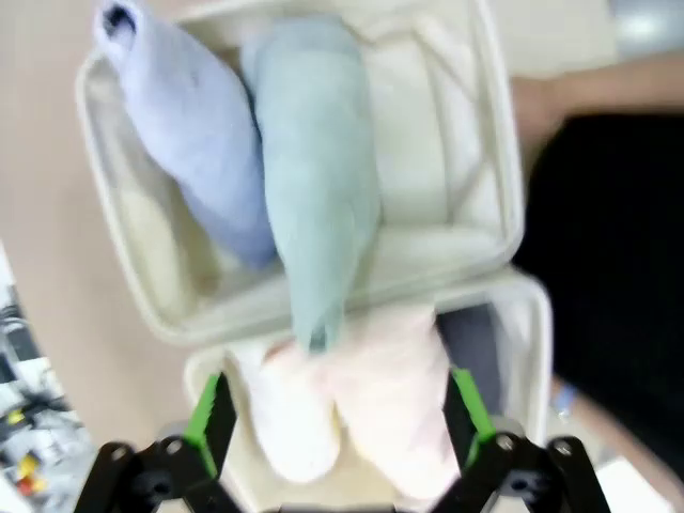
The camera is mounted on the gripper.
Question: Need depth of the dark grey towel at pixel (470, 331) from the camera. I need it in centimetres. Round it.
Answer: 35 cm, roughly.

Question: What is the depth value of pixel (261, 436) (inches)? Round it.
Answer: I'd estimate 14 in.

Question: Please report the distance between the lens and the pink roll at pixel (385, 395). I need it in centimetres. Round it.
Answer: About 26 cm.

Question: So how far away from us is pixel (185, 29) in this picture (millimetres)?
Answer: Maybe 205 mm.

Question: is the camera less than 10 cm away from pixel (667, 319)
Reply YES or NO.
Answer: NO.

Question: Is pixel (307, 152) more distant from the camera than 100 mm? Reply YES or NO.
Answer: YES.

